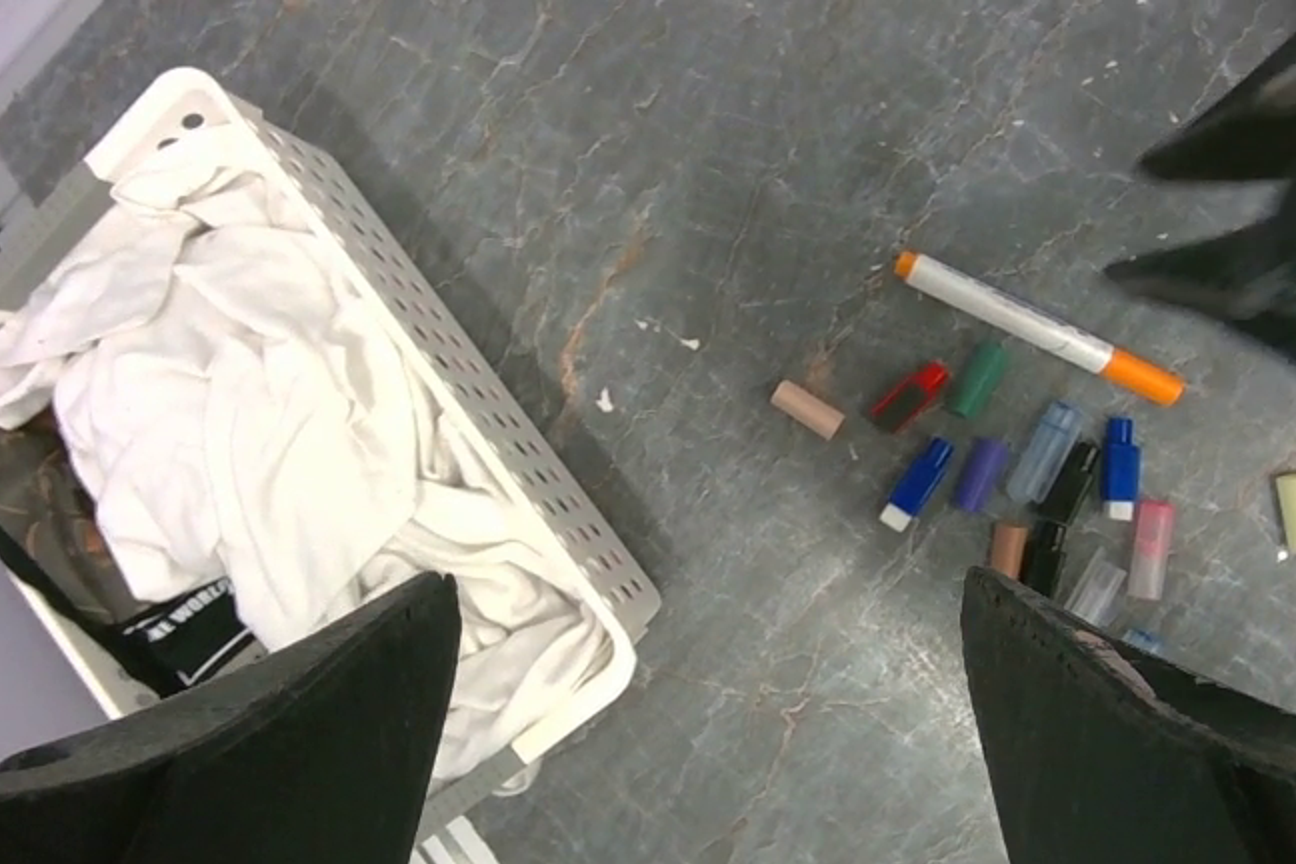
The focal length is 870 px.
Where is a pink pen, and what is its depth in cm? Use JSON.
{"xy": [1155, 519], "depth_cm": 34.3}
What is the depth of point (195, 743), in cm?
7.8
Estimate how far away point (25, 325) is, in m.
0.35
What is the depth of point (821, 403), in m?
0.37
